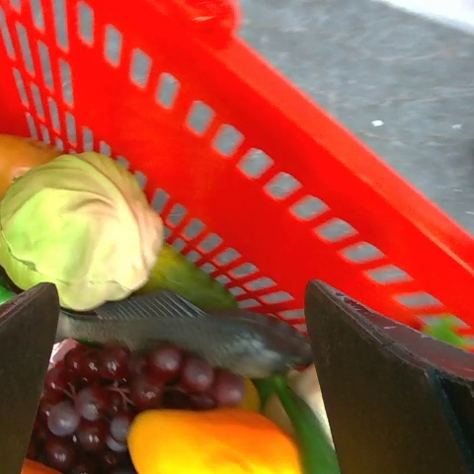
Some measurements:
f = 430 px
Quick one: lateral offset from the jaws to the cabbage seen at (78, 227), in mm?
left 53
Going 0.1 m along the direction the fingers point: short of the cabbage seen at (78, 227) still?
No
